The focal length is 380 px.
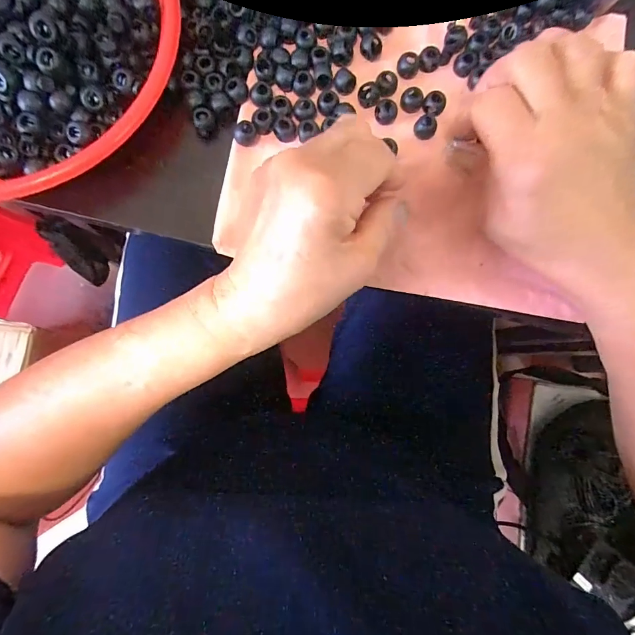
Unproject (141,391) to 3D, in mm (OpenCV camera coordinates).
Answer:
(-95, 40, 203)

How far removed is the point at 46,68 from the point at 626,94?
0.324 metres

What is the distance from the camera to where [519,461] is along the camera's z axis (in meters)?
0.545

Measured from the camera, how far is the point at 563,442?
1.771 ft

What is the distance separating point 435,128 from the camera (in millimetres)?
266

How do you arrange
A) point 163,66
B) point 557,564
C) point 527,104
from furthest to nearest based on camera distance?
1. point 557,564
2. point 163,66
3. point 527,104

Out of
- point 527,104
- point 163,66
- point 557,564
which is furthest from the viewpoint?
point 557,564

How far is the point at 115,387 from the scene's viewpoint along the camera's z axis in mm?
203

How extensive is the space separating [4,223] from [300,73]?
33.38 inches

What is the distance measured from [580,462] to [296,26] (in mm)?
614

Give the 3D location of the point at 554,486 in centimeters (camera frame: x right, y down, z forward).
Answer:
(32.9, 23.5, 52.6)

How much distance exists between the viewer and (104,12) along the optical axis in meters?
0.239

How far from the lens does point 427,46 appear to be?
273mm

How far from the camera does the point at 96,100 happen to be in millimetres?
239

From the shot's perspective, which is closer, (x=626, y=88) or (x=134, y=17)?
(x=626, y=88)

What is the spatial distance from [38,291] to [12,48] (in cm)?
87.8

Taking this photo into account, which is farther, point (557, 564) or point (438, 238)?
point (557, 564)

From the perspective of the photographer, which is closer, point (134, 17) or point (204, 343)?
point (204, 343)

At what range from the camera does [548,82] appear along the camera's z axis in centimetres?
19.4

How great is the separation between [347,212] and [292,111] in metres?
0.131

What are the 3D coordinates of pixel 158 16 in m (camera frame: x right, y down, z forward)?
(-0.104, -0.197, 0.247)

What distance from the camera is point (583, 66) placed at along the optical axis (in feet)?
0.640

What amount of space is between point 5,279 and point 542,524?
1.124 metres
